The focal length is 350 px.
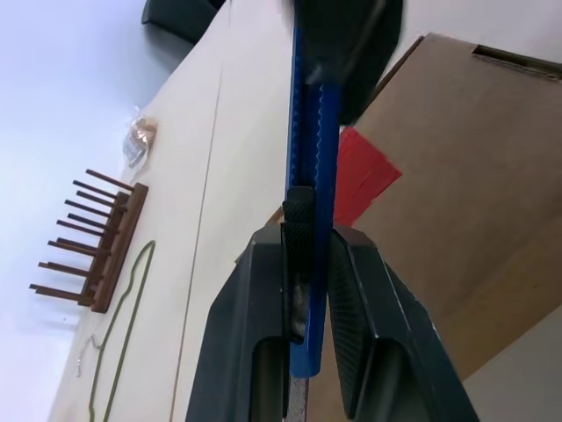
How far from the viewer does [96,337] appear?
20.57 inches

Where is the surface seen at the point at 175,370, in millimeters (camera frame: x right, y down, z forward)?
(-94, 141, 306)

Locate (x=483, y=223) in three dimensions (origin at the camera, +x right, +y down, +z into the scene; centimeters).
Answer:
(7.2, 0.4, 12.2)

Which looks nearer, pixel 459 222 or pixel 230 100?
pixel 459 222

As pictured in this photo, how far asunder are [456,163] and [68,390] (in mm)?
632

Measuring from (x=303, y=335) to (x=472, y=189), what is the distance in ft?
0.290

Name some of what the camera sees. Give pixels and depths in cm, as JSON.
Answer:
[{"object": "slim blue cutter", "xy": [313, 177], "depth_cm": 9.0}, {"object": "red tape", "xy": [365, 171], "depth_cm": 17.5}]

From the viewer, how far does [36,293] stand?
564 millimetres

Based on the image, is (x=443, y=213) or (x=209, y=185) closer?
(x=443, y=213)

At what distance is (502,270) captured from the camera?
0.358 ft

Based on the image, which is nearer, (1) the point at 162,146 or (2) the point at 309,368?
(2) the point at 309,368

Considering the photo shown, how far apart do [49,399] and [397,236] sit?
653mm

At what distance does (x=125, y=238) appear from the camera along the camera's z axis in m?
0.566

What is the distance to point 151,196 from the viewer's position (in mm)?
572

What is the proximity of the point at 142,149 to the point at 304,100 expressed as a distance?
0.714m

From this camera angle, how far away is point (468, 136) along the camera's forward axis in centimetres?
14.2

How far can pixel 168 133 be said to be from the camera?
641 millimetres

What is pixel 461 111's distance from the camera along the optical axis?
0.489ft
